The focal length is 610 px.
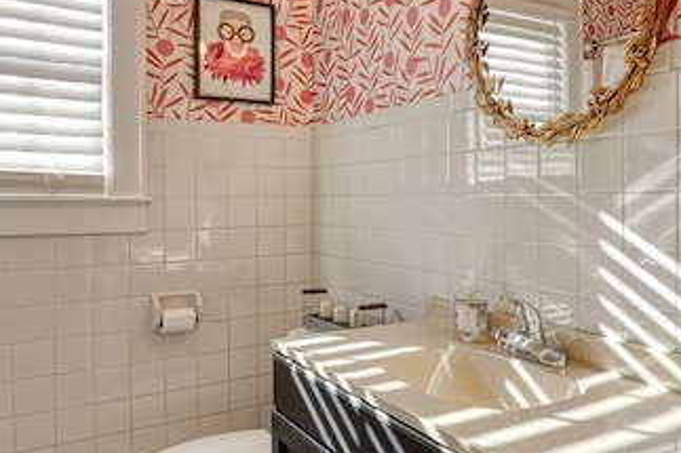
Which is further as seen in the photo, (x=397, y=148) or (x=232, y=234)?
(x=232, y=234)

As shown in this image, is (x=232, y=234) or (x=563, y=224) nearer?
(x=563, y=224)

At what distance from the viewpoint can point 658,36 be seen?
3.70 feet

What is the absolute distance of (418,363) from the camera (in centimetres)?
146

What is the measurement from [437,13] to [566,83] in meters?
0.57

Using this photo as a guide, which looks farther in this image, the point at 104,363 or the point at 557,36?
the point at 104,363

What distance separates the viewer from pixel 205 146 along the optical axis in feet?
7.47

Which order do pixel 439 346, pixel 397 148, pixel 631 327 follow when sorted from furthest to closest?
pixel 397 148
pixel 439 346
pixel 631 327

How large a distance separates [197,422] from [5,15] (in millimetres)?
1500

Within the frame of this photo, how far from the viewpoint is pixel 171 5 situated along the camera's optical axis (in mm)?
2198

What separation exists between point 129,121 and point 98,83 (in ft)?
0.52

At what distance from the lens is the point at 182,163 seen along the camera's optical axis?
7.35ft

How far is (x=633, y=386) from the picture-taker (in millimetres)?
1176

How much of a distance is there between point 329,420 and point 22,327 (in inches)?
47.8

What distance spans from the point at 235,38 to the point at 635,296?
66.9 inches

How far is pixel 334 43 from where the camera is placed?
2.31 m

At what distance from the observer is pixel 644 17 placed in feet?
3.70

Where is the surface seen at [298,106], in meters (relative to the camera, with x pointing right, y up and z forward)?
(-0.16, 0.48, 2.45)

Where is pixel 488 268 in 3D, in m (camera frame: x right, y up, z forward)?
(0.39, -0.11, 1.59)

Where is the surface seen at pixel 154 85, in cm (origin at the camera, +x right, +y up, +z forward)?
(-64, 50, 219)

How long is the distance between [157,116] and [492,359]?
1.43m

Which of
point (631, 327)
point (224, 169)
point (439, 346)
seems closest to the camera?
point (631, 327)

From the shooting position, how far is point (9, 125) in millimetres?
1981
